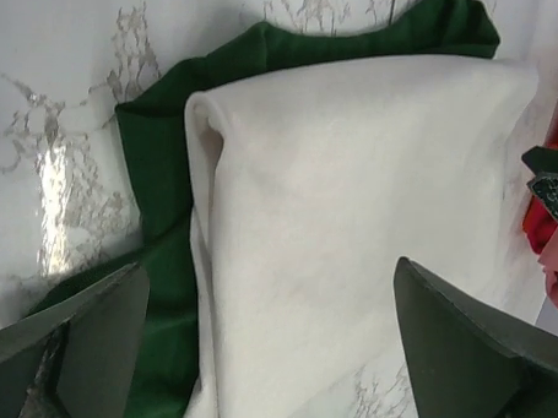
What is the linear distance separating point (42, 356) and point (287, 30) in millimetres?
189

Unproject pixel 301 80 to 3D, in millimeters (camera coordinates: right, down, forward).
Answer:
(9, -56, 208)

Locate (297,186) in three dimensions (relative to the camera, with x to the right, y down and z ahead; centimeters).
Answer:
(0.8, -1.0, 21.8)

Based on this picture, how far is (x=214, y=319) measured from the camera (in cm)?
21.6

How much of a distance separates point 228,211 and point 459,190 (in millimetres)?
189

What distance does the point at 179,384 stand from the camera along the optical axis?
0.242 meters

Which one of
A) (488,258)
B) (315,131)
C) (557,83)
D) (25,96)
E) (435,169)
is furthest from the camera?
(557,83)

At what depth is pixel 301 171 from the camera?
215 mm

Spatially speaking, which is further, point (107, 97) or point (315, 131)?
point (315, 131)

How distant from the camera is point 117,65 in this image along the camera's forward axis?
0.594 feet

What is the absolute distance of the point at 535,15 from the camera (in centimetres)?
38.6

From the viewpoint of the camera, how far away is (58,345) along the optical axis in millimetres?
87

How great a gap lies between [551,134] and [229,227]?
17.23 inches

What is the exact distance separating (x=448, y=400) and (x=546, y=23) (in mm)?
405

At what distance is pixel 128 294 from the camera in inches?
5.00

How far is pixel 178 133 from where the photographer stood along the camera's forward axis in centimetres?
19.2

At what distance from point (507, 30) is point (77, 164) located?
0.330 meters

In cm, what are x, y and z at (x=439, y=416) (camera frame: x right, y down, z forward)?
(3.7, 4.7, 10.9)

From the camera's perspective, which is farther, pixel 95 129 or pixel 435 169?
pixel 435 169

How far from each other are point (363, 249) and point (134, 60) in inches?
6.31

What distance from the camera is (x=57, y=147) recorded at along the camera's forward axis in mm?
177

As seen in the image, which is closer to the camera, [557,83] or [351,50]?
[351,50]

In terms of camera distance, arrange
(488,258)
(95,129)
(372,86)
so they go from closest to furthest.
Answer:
(95,129)
(372,86)
(488,258)
